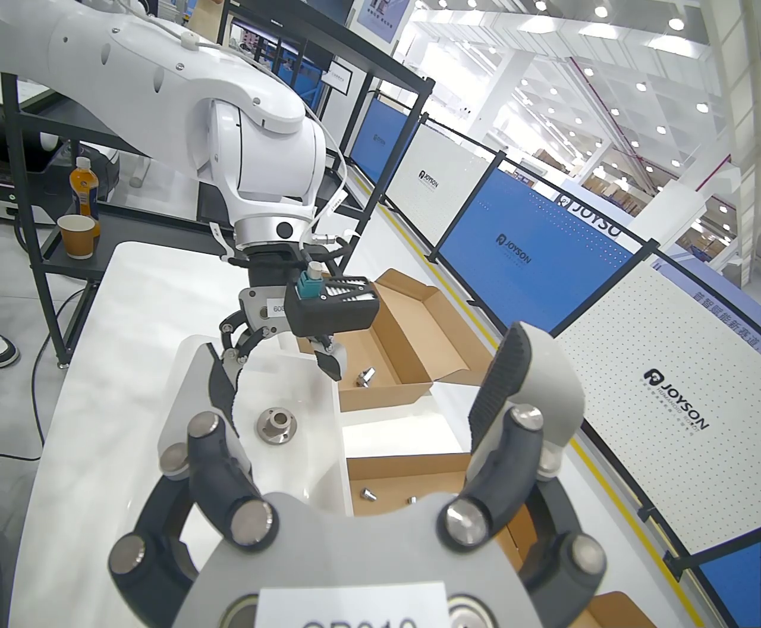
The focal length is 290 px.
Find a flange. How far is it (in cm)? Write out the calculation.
Position in the image: (276, 425)
Opposite edges: (260, 416), (293, 436)
Span in pixels = sqrt((293 - 260)**2 + (436 - 416)**2) = 39 px
Actual span ~ 5.3 cm
Distance from the camera = focal length * actual span / span in pixels = 290 * 5.3 / 39 = 39.4 cm
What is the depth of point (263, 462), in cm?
35.4
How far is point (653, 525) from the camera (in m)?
1.45
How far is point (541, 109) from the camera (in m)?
4.29
